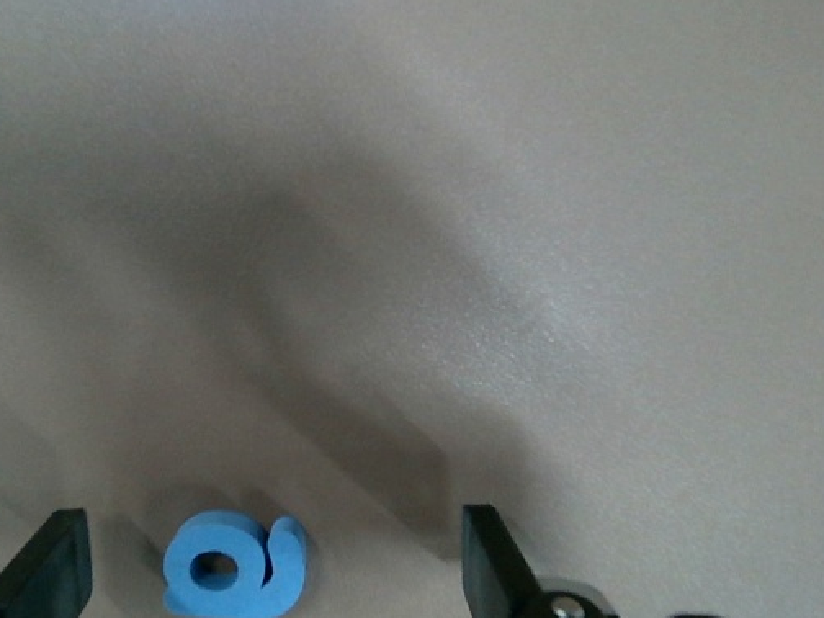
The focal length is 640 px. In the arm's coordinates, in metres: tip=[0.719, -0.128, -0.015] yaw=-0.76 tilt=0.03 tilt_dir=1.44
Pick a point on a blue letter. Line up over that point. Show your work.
Blue letter: pixel (234, 564)
Going straight down, the gripper lands at: (277, 517)
Offset right in the picture ~ -0.009 m
Offset up in the picture ~ -0.006 m
Picture right, in the arm's axes = (cos(yaw), sin(yaw)) = (cos(-0.76), sin(-0.76)) = (0.725, -0.689)
Picture up, in the arm's axes = (-sin(yaw), cos(yaw)) = (0.689, 0.725)
Move = offset right * picture right + offset up * picture up = -0.009 * (0.725, -0.689) + (-0.006) * (0.689, 0.725) = (-0.011, 0.002) m
Goal = tip + move = (0.719, -0.128) + (-0.011, 0.002) = (0.708, -0.126) m
Distance to move = sqrt((-0.011)**2 + 0.002**2) = 0.011 m
Lined up before the move (within 0.02 m)? 0.011 < 0.02, so yes
